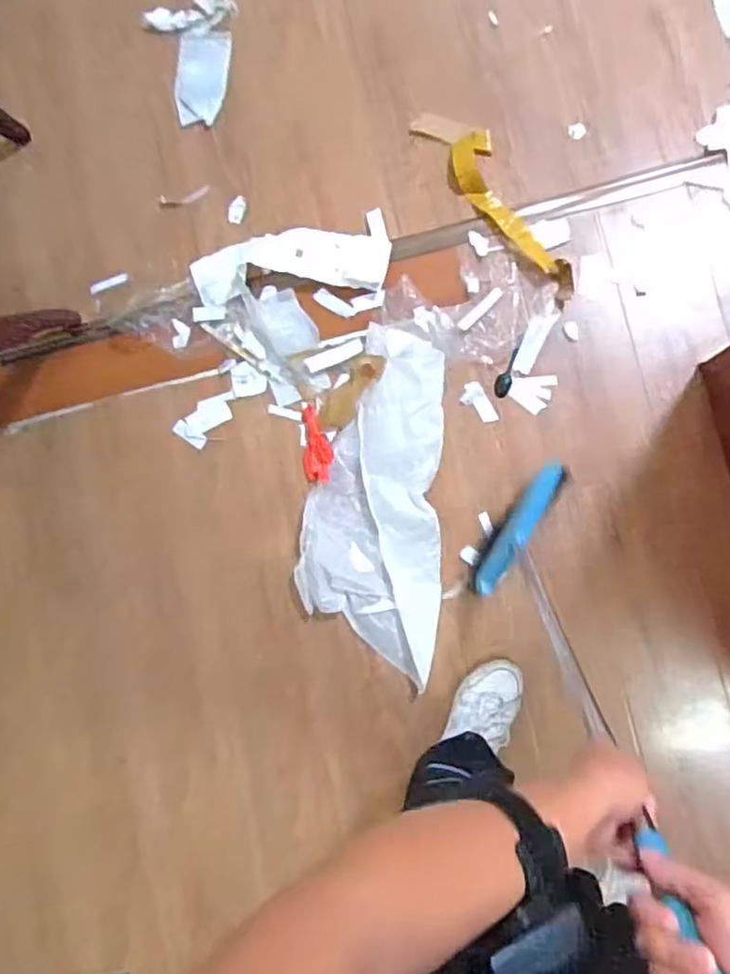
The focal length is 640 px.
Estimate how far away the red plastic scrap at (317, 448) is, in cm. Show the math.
Edge pixels: (313, 404), (316, 483)
Physical span ≈ 13.7 cm
Apparent span = √((316 - 313)² + (483 - 404)²) = 79 px
Depth = focal length × physical span / apparent span = 640 × 13.7 / 79 = 111.0 cm
